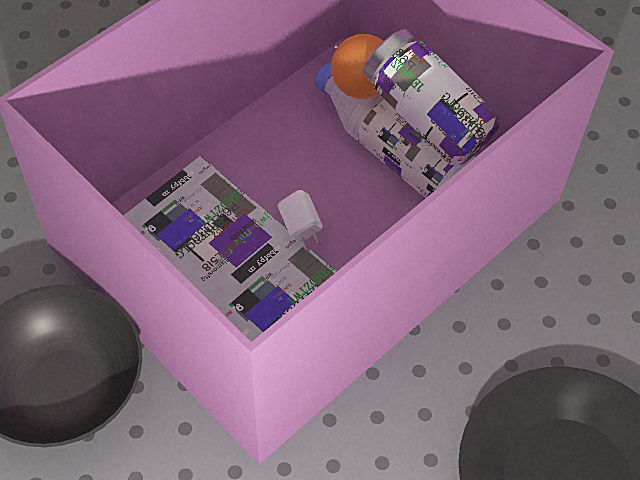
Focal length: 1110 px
Q1. Compute the depth of the surface at 464,429 in camera coordinates.
A1. 94.8cm

Q2. Can you tell how far the bowl near 64,364 is from the camera?
A2. 99.4cm

Q3. Please compare the surface at 187,149 and the jar near 431,97 and say which is nearer to the camera.
A3. the jar near 431,97

Q4. Is the surface at 476,102 more in the foreground than the surface at 318,16? Yes or no?
A4. yes

Q5. Range to the surface at 544,231?
A5. 108.3cm

Q6. What depth does the camera see the charger near 300,217 at?
A6. 102.6cm

Q7. How much more distant than the surface at 161,314 is the surface at 410,134?
A7. 17.1cm

